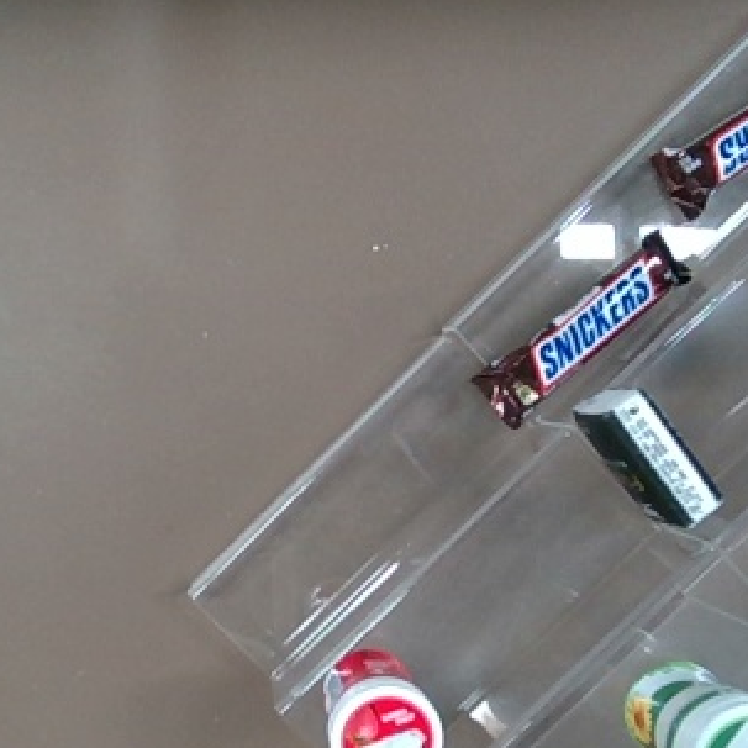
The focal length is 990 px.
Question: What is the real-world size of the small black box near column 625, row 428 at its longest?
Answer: 2.9 inches

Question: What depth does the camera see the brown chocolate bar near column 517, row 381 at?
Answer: 21.2 inches

